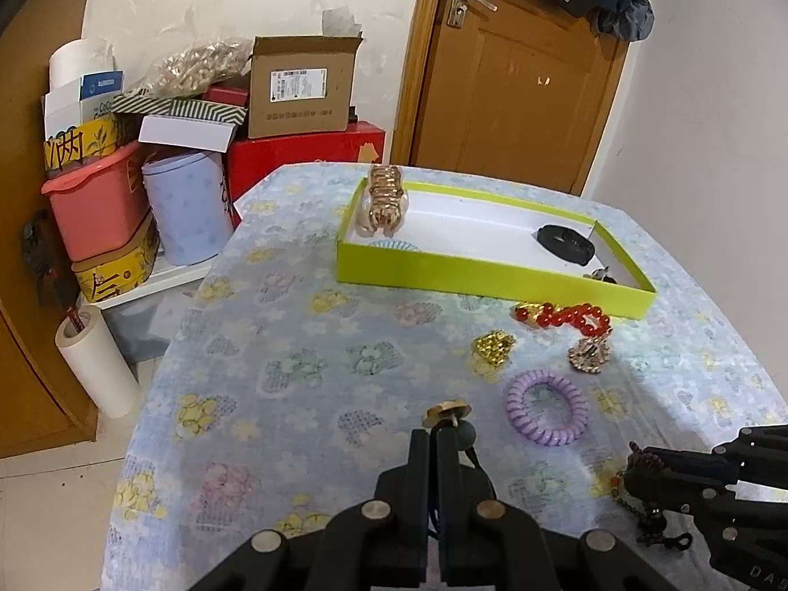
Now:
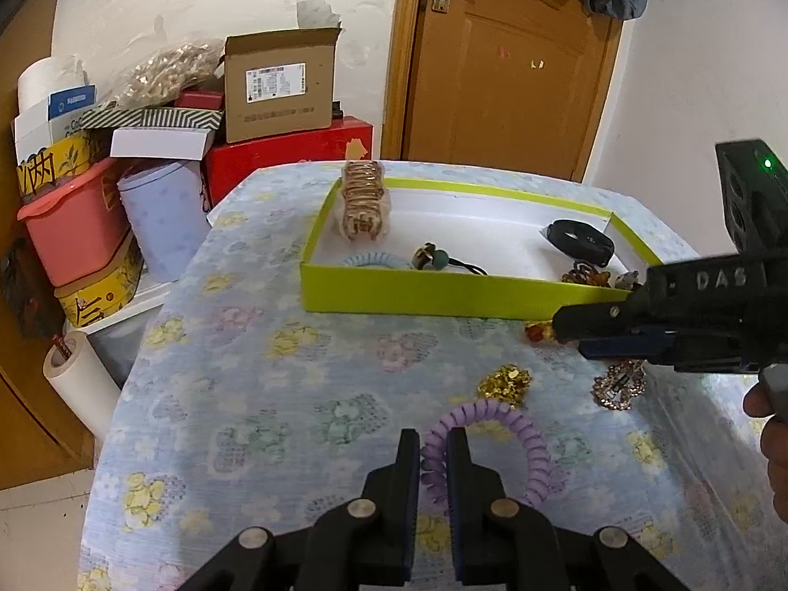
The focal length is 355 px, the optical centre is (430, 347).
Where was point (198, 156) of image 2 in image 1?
[222, 149]
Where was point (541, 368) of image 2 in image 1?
[524, 335]
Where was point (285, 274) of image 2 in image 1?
[318, 253]
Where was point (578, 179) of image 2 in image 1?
[577, 191]
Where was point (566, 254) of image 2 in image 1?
[552, 253]
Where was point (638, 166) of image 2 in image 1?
[636, 182]
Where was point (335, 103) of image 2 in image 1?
[352, 108]
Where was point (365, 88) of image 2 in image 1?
[380, 95]
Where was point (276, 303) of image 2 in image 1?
[312, 273]
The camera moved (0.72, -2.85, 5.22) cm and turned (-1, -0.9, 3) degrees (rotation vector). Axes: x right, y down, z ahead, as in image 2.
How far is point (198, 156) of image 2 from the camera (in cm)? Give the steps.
In image 1: (222, 149)
Lens distortion: too large to triangulate
Depth ≈ 48.4 cm
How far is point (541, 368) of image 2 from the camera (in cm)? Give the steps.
In image 1: (524, 335)
Lens distortion: small
Without the rotation = (524, 335) rotated by (1, 0.9, -3) degrees = (529, 324)
Shift in y = 324 - 368 = -44 px
Pixels from centre = 324 - 347 = -23 px
Depth = (focal length · move down - pixels from centre · move ahead) / shift = (355 · (-2.85) - (-23) · 5.22) / (-44) = (-1011.75 - (-120.06)) / (-44) = -891.69 / (-44) = 20.3 cm
